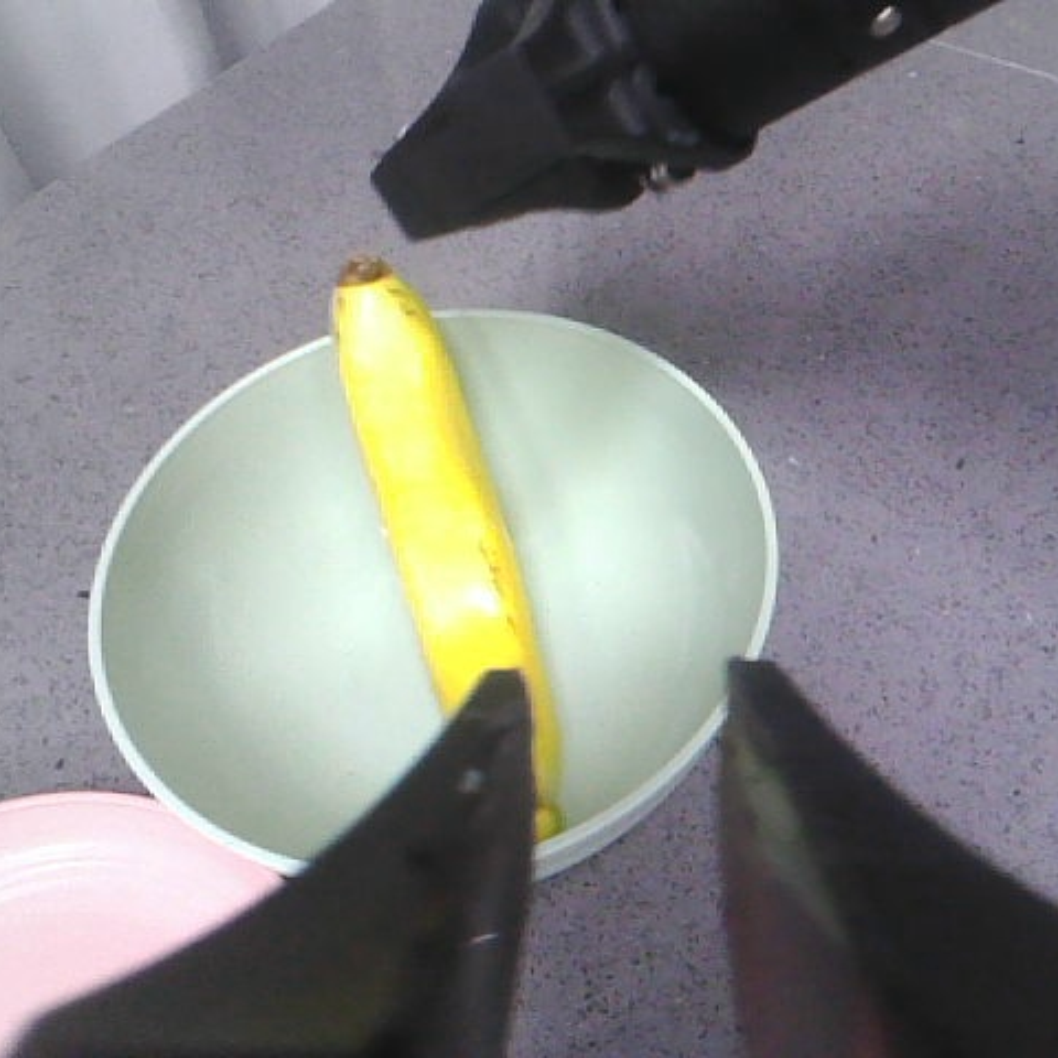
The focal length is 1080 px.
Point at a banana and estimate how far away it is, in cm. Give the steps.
Location: (435, 519)
Edge pixels: (396, 566), (507, 531)
Span in pixels = √((507 − 396)² + (566 − 531)²) = 116 px
Actual span ≈ 3.7 cm
Distance = focal length × actual span ÷ span in pixels = 1080 × 3.7 ÷ 116 = 34.4 cm
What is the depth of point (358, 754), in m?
0.352
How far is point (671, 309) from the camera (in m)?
0.510
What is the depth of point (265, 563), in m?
0.368
